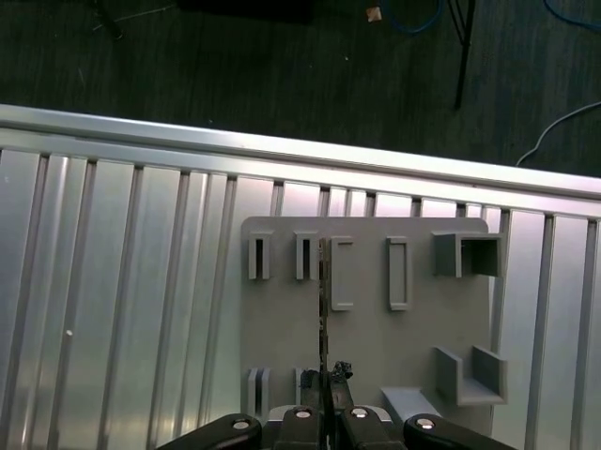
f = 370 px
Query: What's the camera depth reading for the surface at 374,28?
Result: About 47.2 inches.
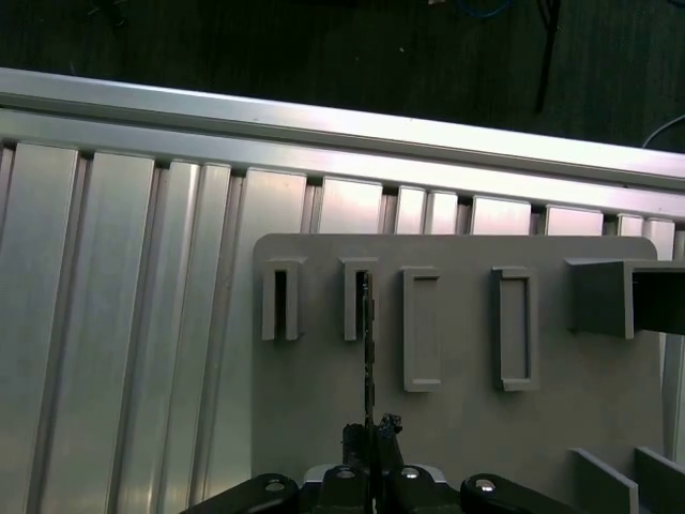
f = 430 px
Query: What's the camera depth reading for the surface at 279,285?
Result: About 7.6 inches.
